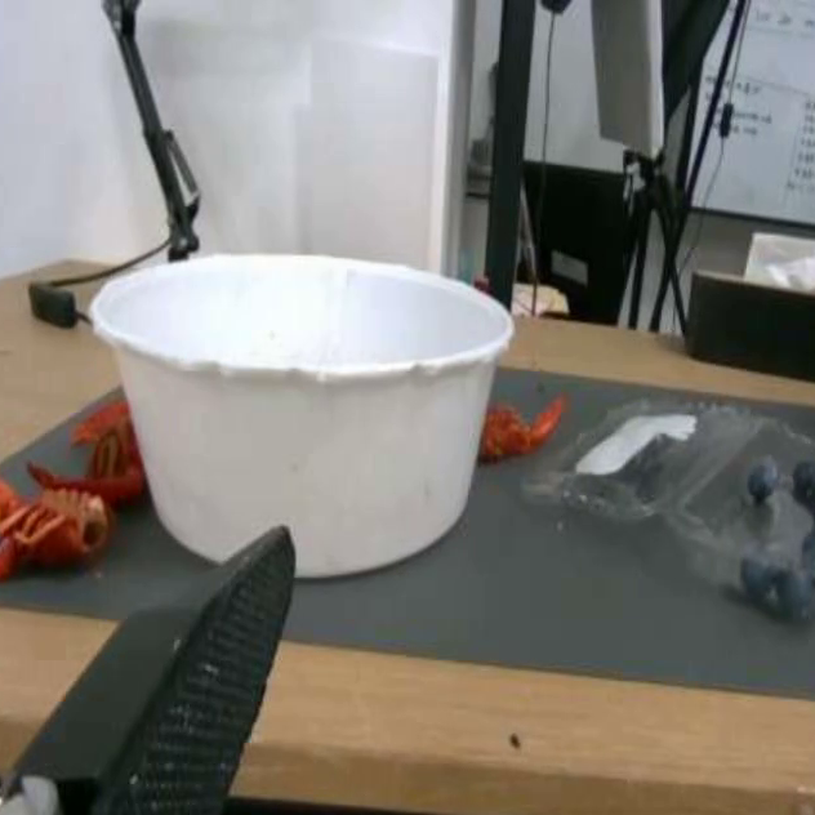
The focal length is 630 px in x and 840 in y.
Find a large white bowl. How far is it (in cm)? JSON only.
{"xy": [307, 395], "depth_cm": 27.4}
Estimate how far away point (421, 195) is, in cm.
77.2
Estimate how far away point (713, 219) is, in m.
2.629
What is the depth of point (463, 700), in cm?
26.8
